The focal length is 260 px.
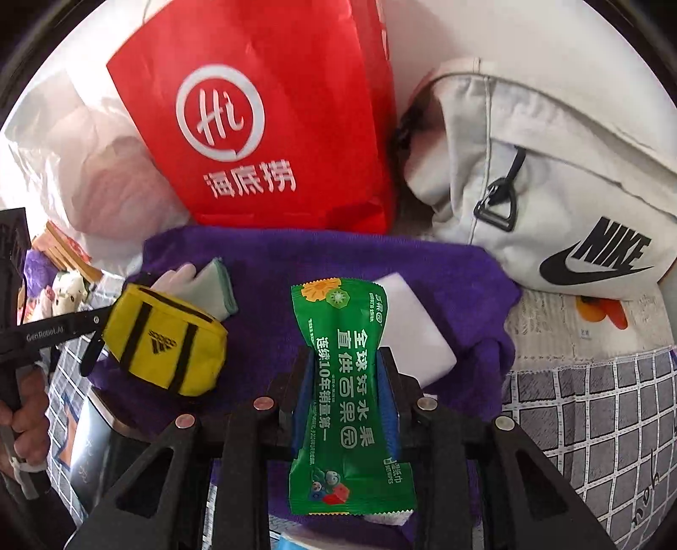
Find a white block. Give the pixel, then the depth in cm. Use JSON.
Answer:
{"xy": [418, 334], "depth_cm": 15.8}

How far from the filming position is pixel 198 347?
181 millimetres

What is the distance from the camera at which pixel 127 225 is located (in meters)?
0.222

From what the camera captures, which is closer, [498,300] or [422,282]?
[498,300]

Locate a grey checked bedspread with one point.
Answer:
(593,401)

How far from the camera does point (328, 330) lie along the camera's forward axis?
0.411 feet

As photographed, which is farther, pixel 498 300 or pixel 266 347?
pixel 266 347

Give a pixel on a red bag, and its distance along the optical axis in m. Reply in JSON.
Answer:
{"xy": [274, 106], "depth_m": 0.140}

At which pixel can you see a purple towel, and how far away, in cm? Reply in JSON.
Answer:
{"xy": [274, 262], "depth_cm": 24.2}

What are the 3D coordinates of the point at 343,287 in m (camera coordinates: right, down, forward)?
(0.000, 0.000, 0.140)

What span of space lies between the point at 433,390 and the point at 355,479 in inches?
3.72

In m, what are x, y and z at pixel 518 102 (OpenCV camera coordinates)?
(0.112, -0.119, 0.106)

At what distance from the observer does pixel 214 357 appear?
18.0 centimetres

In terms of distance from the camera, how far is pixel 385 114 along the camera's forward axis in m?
0.167

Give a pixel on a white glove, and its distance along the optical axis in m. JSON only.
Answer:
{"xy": [178, 275], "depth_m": 0.219}

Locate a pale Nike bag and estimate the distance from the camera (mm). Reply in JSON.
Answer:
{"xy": [549, 169], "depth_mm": 120}

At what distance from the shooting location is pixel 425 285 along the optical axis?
0.609 feet

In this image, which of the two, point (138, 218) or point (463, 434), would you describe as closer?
point (463, 434)

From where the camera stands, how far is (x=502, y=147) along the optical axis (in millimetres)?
135

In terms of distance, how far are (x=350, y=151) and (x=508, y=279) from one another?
14.5 centimetres

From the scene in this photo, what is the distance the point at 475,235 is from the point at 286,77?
17.6cm

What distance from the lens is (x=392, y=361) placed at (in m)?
0.106

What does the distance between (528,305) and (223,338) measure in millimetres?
259
